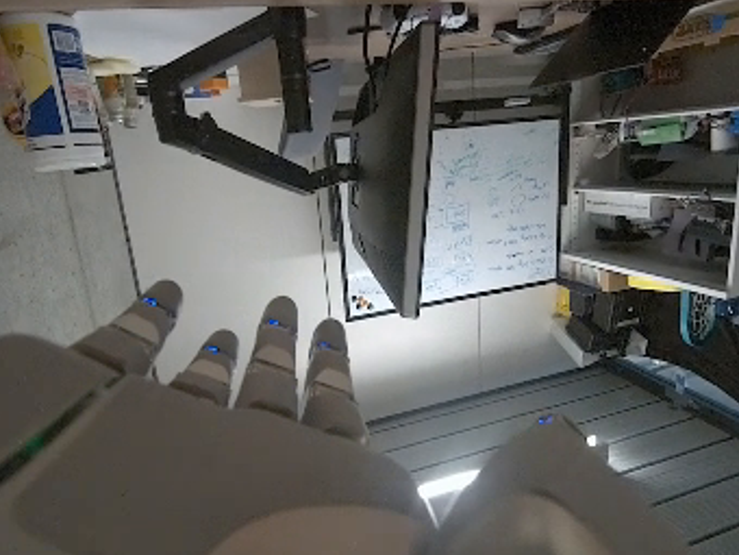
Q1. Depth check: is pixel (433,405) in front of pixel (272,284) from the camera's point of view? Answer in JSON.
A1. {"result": false}

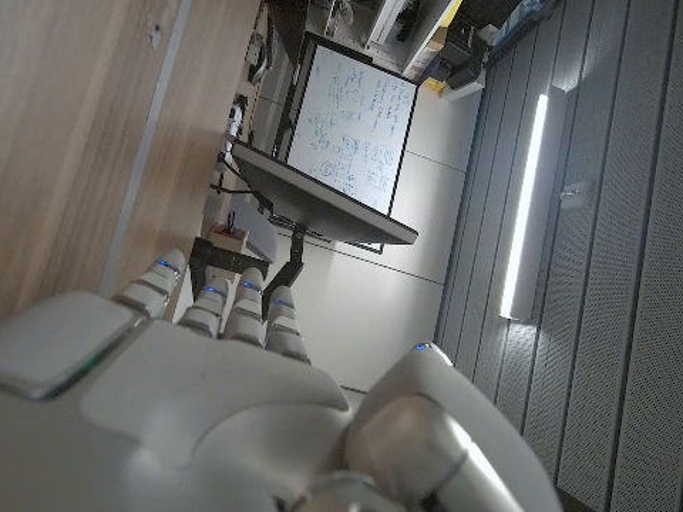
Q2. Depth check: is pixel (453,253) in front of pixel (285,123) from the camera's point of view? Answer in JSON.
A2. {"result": false}

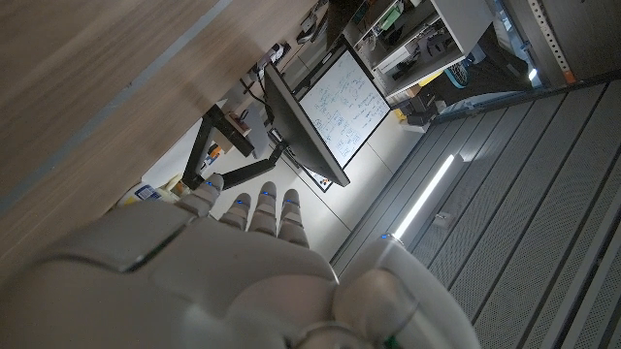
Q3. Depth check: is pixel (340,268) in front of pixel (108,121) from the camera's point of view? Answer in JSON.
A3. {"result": false}

